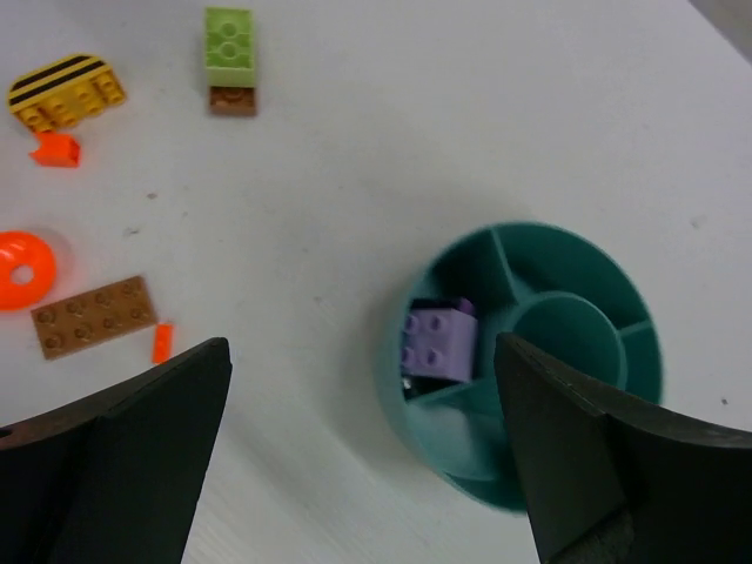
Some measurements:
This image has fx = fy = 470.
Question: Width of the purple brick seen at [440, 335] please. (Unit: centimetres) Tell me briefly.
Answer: I'd estimate 3.5 cm.

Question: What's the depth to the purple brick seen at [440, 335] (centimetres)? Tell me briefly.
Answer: The depth is 22.0 cm.

